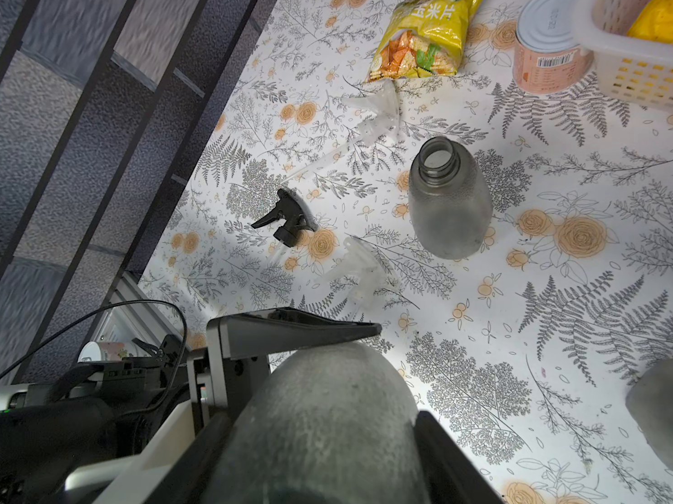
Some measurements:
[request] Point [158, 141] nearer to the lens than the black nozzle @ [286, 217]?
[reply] No.
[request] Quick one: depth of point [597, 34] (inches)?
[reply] Roughly 10.0 in.
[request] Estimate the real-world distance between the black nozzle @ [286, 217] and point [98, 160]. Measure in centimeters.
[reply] Roughly 36.6 cm.
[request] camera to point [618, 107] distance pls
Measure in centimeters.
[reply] Roughly 33.0 cm.
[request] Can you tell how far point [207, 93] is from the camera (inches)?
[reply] Roughly 24.7 in.
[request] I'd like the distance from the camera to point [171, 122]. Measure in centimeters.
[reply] Roughly 59.0 cm.
